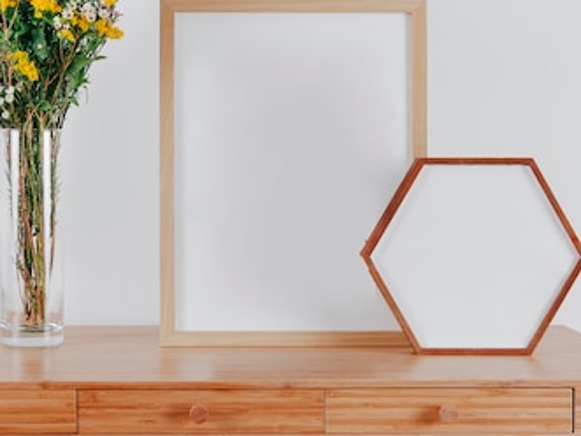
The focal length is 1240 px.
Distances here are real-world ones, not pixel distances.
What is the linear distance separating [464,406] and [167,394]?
1.41 feet

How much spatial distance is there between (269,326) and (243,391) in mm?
270

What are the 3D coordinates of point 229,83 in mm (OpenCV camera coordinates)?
(-102, -222, 2044)

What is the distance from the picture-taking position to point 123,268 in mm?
2370

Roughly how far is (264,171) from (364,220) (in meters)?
0.19

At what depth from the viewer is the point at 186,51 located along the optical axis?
203 centimetres

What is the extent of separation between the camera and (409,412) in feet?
5.97

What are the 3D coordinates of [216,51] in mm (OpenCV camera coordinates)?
(-122, -275, 2039)

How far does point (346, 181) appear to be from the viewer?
6.80ft

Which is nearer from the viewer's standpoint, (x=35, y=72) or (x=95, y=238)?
(x=35, y=72)

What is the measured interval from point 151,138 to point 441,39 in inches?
23.2

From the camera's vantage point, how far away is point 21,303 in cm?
200

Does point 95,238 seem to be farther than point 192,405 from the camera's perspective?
Yes

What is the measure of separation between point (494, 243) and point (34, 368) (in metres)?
0.75

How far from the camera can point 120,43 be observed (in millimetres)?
2345

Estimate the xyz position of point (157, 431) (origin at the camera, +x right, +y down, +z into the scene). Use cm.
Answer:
(-19, 31, 179)

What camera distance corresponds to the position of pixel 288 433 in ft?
5.94

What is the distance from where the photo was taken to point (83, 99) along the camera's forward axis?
2.34 metres

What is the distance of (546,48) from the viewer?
2.44 metres

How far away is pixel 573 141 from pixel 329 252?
0.65 meters

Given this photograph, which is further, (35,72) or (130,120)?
(130,120)
